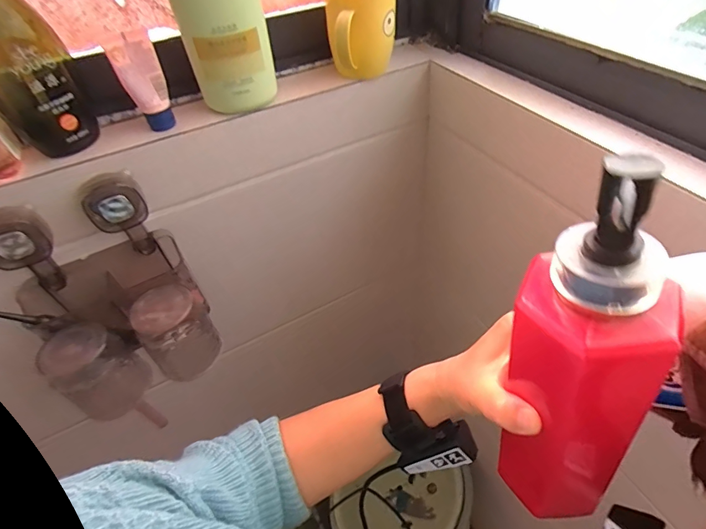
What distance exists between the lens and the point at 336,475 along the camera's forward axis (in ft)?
1.18

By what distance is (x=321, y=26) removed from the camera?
517 millimetres

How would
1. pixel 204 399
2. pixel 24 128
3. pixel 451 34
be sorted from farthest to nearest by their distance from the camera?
pixel 204 399
pixel 451 34
pixel 24 128

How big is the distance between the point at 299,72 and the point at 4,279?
0.41 metres

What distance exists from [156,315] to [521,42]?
1.685 ft

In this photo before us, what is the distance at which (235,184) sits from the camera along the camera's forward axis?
526 mm

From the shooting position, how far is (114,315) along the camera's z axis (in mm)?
469

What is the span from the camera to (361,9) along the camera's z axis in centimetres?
44.5

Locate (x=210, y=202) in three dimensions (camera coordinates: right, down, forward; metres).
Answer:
(-0.178, -0.078, 0.521)

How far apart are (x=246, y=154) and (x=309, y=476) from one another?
36.8 centimetres

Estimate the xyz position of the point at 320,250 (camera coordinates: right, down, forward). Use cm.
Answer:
(-5.3, -2.3, 69.6)

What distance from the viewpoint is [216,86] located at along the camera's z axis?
462 mm

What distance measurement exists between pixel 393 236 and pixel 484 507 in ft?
3.20

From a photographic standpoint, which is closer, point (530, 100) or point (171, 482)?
point (171, 482)

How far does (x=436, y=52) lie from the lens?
1.854 feet

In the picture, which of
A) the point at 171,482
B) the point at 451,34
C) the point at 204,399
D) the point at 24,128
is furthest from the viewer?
the point at 204,399

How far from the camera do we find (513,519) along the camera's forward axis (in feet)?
3.77

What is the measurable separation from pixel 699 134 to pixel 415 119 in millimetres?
347

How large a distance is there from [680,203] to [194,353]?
1.617 feet

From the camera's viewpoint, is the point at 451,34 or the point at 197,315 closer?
the point at 197,315

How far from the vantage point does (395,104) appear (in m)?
0.56

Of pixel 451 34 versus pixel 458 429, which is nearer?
pixel 458 429

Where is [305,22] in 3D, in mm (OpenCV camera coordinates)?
(-59, -303, 513)
